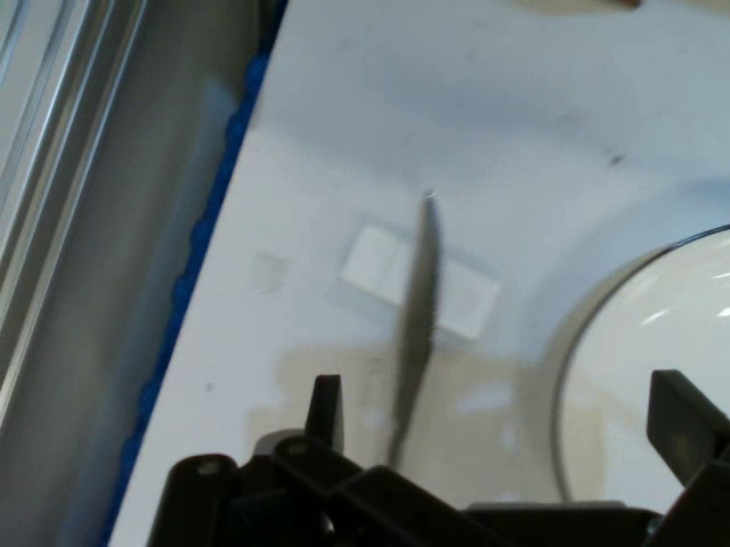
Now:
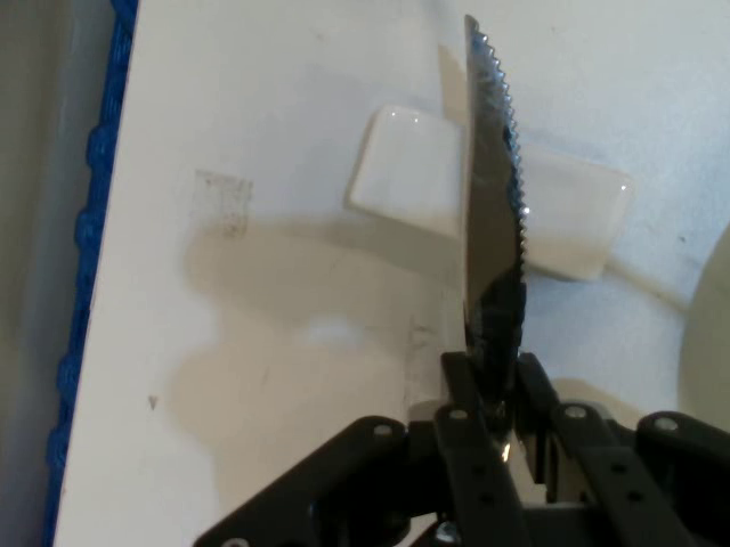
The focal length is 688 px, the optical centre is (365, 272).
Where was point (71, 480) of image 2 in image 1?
[153, 431]
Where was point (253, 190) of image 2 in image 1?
[289, 265]
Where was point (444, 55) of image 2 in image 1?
[407, 201]
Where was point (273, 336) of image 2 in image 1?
[288, 354]
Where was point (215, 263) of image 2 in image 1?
[260, 306]
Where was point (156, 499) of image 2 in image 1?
[202, 449]
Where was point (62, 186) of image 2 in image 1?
[170, 257]
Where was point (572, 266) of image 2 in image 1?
[461, 327]
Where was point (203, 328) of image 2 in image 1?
[248, 345]
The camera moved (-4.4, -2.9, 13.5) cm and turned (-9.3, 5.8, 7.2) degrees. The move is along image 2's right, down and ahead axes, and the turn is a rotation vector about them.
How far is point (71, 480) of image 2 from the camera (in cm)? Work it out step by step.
Match in image 1: (153, 431)
Lens distortion: small
With the camera's turn undone = (153, 431) rotated by (9.3, -5.8, -7.2) degrees = (96, 350)
Disparity in y = 350 − 480 = -130 px
Pixels from centre = 350 − 272 = 78 px
Depth = (focal length × move down − pixels from centre × move ahead) ÷ disparity = (688 × (-2.9) − 78 × 13.5) ÷ (-130) = (-1995.2 − 1053) ÷ (-130) = -3048.2 ÷ (-130) = 23.4 cm
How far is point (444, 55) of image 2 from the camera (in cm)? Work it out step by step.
Match in image 1: (407, 201)
Lens distortion: small
With the camera's turn undone = (407, 201) rotated by (9.3, -5.8, -7.2) degrees = (321, 85)
Disparity in x = 321 − 444 = -123 px
Pixels from centre = 321 − 365 = -44 px
Depth = (focal length × move right − pixels from centre × move ahead) ÷ disparity = (688 × (-4.4) − (-44) × 13.5) ÷ (-123) = (-3027.2 − (-594)) ÷ (-123) = -2433.2 ÷ (-123) = 19.8 cm
